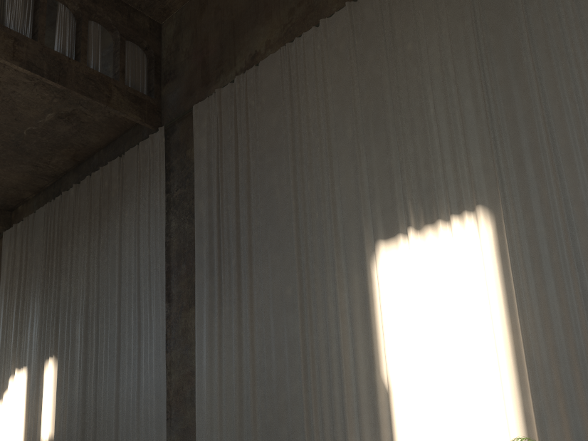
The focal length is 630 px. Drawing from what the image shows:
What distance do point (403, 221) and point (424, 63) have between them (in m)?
2.36

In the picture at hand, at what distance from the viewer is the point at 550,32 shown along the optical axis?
8.15m

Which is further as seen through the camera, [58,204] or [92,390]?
[58,204]

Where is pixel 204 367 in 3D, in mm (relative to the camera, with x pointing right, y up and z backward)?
(-1602, -2622, -10984)

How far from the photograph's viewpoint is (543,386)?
22.7 feet

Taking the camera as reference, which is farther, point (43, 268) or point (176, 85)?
point (43, 268)

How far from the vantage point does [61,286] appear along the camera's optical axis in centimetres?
1535

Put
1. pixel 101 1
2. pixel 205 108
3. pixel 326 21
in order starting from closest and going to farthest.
pixel 326 21
pixel 205 108
pixel 101 1

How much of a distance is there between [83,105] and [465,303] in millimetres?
9966

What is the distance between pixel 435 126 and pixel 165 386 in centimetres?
683

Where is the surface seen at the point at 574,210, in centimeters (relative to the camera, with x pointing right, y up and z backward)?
(329, 12, -731)

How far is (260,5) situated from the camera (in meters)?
12.9

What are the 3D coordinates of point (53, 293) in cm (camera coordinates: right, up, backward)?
(-595, -180, -1557)

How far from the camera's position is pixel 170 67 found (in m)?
14.6

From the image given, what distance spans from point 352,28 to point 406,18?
3.53 ft

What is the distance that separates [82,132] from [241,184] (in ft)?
18.2

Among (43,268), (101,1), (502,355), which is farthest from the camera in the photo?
(43,268)

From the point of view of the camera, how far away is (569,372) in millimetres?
6761

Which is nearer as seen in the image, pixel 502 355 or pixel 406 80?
pixel 502 355

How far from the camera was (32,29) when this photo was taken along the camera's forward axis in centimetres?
1295

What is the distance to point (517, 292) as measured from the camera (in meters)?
7.37

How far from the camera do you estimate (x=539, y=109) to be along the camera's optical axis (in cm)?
797

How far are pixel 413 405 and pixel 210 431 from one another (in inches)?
163
